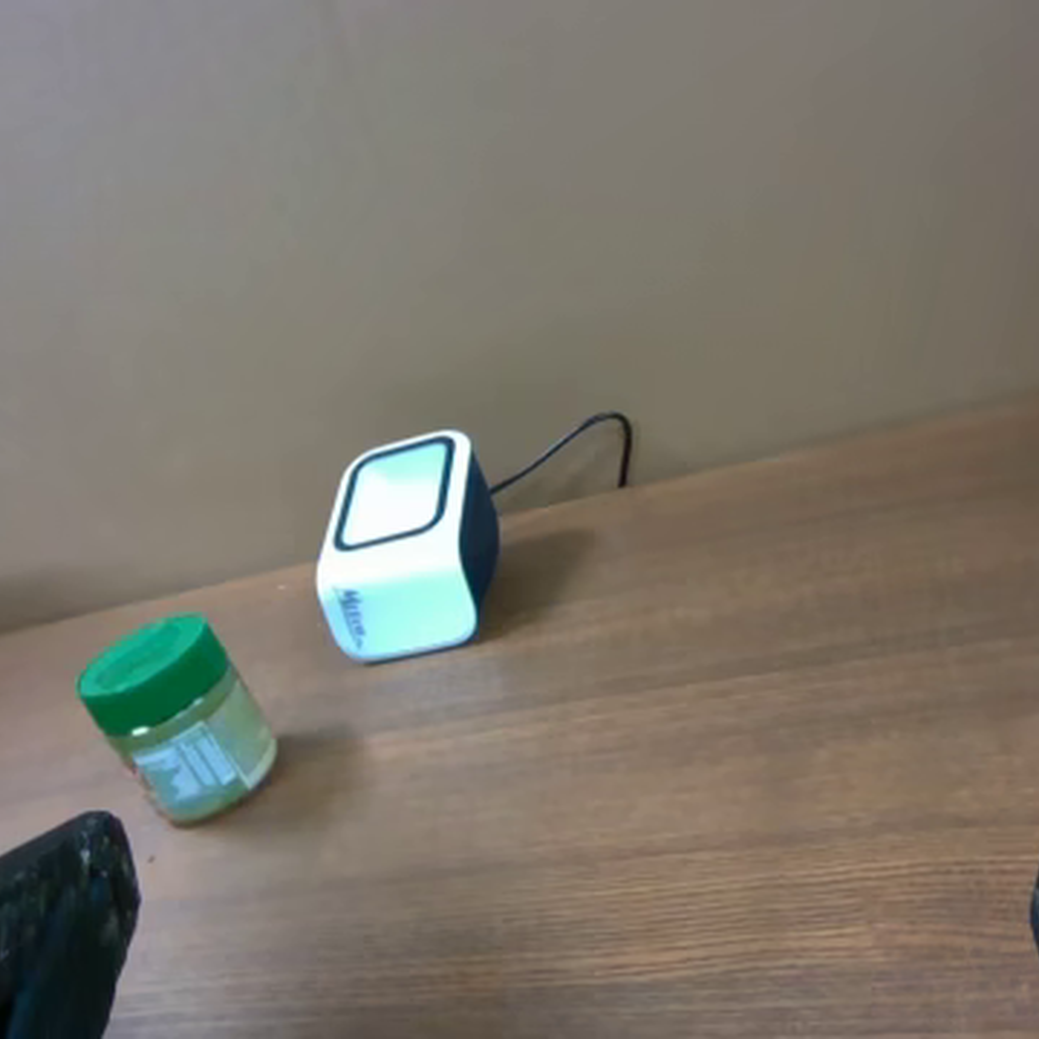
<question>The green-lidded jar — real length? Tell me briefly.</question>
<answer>About 4 inches.</answer>
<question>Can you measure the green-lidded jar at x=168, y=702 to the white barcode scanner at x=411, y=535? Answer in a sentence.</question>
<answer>That's roughly 6 inches.</answer>
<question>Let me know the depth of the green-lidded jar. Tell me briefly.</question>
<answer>About 17 inches from the camera.</answer>
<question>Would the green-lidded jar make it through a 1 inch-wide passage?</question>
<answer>no</answer>
